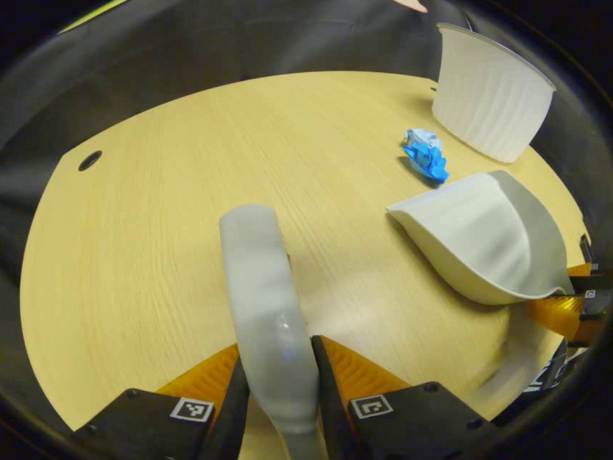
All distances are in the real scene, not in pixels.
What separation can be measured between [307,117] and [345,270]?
10.37 inches

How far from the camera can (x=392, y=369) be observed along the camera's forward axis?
0.129m

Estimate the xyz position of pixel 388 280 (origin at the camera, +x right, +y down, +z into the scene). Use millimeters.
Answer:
(66, 45, 171)

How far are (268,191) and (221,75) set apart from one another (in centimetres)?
43.3

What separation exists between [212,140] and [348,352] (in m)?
0.307

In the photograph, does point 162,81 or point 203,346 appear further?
point 162,81

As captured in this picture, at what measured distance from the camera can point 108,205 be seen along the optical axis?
203mm

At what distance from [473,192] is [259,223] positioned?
0.897ft

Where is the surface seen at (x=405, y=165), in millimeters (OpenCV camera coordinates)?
(123, -89, 253)

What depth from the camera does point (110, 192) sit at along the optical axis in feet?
0.706

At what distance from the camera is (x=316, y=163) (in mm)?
245

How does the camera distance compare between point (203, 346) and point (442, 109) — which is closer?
point (203, 346)

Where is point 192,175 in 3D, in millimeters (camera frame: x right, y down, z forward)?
(-128, -73, 231)

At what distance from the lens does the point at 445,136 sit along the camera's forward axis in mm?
315

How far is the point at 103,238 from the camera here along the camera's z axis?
178 millimetres

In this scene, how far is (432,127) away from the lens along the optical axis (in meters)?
0.326

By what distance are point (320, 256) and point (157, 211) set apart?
0.170 metres

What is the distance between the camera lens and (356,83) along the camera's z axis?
423 millimetres

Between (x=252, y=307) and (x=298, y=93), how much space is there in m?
0.428

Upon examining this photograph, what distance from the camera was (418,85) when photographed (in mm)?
491

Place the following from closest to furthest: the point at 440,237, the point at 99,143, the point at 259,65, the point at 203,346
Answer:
1. the point at 203,346
2. the point at 440,237
3. the point at 99,143
4. the point at 259,65

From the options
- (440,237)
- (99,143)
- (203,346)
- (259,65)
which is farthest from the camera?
(259,65)

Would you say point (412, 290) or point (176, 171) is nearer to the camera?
point (412, 290)
